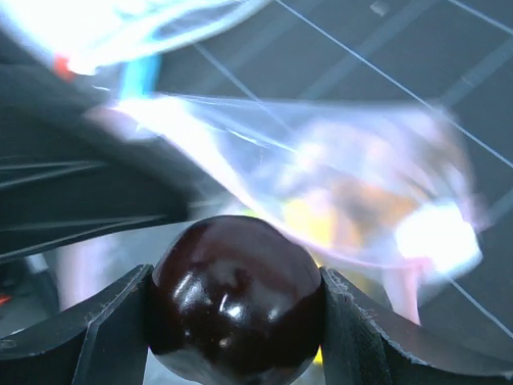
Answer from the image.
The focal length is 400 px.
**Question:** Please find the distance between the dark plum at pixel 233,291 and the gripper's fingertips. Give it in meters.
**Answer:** 0.033 meters

